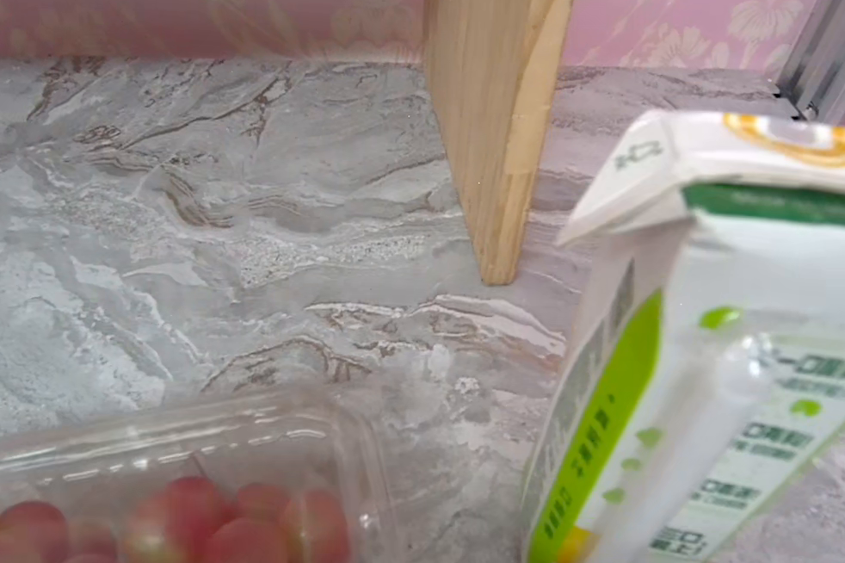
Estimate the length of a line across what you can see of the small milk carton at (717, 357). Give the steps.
Physical span ≈ 6.0 cm
Opposite edges: (576, 205), (811, 457)
Span in the image = √((811 − 576)² + (457 − 205)²) = 345 px
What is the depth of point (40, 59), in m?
0.389
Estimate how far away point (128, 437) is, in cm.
21.4
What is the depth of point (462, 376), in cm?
23.7
